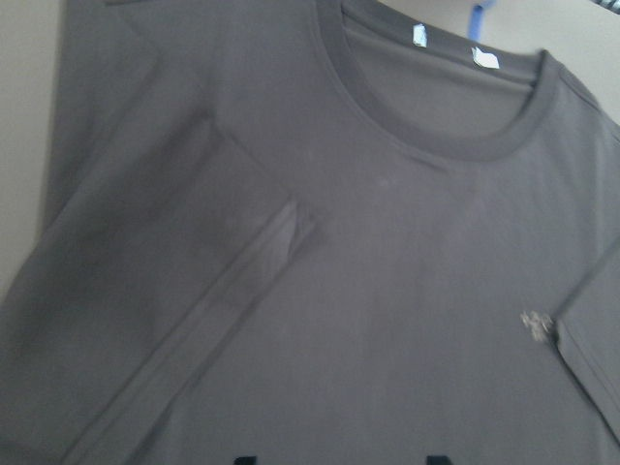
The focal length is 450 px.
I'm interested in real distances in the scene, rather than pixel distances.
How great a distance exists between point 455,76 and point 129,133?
221 millimetres

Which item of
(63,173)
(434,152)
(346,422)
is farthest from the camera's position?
(434,152)

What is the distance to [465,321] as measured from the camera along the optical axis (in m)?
0.285

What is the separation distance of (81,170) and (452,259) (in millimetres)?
221

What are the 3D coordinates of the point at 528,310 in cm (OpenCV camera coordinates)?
(14.7, 5.1, 30.3)

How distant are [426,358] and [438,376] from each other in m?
0.013

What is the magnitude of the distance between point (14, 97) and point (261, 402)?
0.196m

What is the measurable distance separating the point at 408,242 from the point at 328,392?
10.2 centimetres

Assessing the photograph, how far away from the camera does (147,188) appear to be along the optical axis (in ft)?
0.765

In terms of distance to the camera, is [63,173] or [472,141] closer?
[63,173]

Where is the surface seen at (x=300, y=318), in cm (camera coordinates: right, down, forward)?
(-0.5, 4.6, 24.9)

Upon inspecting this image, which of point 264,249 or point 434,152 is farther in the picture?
point 434,152

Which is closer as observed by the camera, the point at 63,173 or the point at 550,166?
the point at 63,173

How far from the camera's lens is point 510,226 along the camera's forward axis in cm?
31.1

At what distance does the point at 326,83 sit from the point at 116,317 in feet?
0.596

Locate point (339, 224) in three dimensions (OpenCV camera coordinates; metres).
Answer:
(0.017, -0.006, 0.267)

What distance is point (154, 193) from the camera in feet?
0.767

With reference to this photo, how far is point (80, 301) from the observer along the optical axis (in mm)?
213

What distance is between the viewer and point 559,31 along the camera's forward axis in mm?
364

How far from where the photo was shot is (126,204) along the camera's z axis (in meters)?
0.228

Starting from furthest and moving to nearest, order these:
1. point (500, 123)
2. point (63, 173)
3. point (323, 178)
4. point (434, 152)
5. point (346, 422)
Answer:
point (500, 123), point (434, 152), point (323, 178), point (346, 422), point (63, 173)

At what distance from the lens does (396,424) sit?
0.842 feet

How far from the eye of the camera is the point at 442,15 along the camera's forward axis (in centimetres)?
32.3
